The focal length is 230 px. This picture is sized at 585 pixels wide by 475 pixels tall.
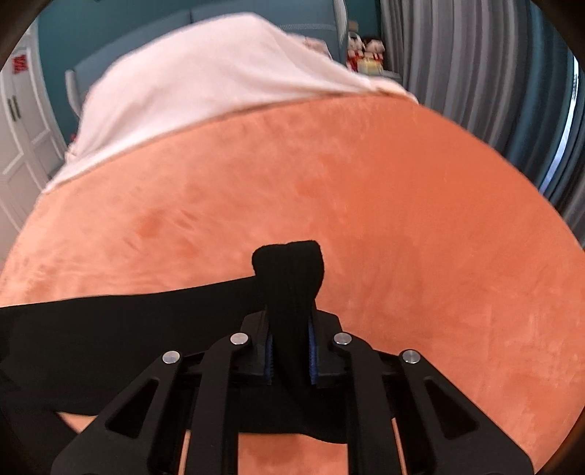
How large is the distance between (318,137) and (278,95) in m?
0.35

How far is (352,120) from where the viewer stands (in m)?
0.51

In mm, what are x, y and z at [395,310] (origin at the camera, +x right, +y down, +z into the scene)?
(104, 71, 194)

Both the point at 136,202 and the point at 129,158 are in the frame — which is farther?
the point at 129,158

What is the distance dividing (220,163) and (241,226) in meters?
0.19

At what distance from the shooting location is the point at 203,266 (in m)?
0.25

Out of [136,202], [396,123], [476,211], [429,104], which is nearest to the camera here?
[476,211]

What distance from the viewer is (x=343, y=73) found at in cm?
68.1

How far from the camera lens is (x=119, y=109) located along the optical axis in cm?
54.6

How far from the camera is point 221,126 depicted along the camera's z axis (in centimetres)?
55.8

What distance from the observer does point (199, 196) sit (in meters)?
0.34

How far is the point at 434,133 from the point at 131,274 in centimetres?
70.9

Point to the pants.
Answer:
(109, 328)

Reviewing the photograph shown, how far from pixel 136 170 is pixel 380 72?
1.62m

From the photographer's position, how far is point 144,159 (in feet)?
1.64

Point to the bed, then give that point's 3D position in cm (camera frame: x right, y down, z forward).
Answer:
[202, 80], at (-28.4, -50.9, 55.8)

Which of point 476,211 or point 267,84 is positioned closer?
point 476,211

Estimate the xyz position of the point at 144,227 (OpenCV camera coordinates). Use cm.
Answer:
(-23.3, -1.6, 30.9)

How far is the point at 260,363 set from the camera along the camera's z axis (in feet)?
0.22
